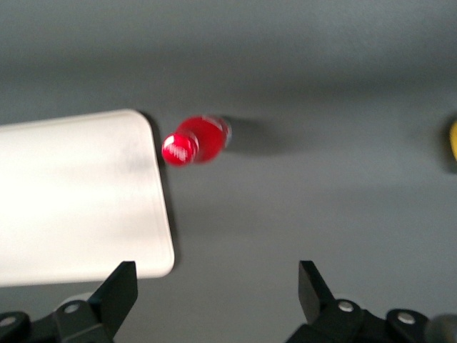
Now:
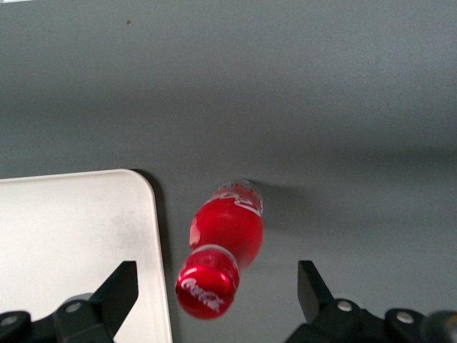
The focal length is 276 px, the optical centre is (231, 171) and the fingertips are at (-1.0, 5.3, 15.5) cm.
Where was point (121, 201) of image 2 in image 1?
[127, 135]
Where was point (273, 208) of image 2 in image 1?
[240, 136]
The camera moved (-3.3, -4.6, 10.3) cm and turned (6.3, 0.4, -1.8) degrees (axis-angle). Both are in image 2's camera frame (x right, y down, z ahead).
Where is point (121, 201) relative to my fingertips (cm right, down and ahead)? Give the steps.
Same point in image 1: (127, 135)
Lens distortion: small
With the camera's turn undone = (127, 135) rotated by (-6.3, -0.4, 1.8) degrees = (126, 162)
Disparity in y = 162 - 201 = -39 px
Pixels from centre = 162 - 171 = -9 px
Depth = (focal length · move down - pixels from centre · move ahead) / disparity = (276 · (-4.6) - (-9) · 10.3) / (-39) = (-1269.6 - (-92.7)) / (-39) = -1176.9 / (-39) = 30.2 cm
Right of the camera = (x - centre x) · depth / focal length = (121 - 231) · 30.2 / 276 = -12.0 cm
Down from the camera = (y - centre y) · depth / focal length = (201 - 171) · 30.2 / 276 = 3.3 cm
From the fingertips = (right, down, depth) - fingertips = (-12.0, 3.3, 30.2) - (-1.0, 5.3, 15.5) = (-11.0, -2.0, 14.7) cm
Between the fingers? no
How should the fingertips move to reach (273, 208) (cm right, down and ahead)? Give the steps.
Same point in image 1: (240, 136)
Lens distortion: small
With the camera's turn undone = (240, 136) rotated by (-6.3, -0.4, 1.8) degrees = (239, 167)
Disparity in y = 167 - 208 = -41 px
Pixels from centre = 167 - 171 = -4 px
Depth = (focal length · move down - pixels from centre · move ahead) / disparity = (276 · (-4.6) - (-4) · 10.3) / (-41) = (-1269.6 - (-41.2)) / (-41) = -1228.4 / (-41) = 30.0 cm
Right of the camera = (x - centre x) · depth / focal length = (273 - 231) · 30.0 / 276 = 4.6 cm
Down from the camera = (y - centre y) · depth / focal length = (208 - 171) · 30.0 / 276 = 4.0 cm
From the fingertips = (right, down, depth) - fingertips = (4.6, 4.0, 30.0) - (-1.0, 5.3, 15.5) = (5.6, -1.3, 14.5) cm
Between the fingers? no
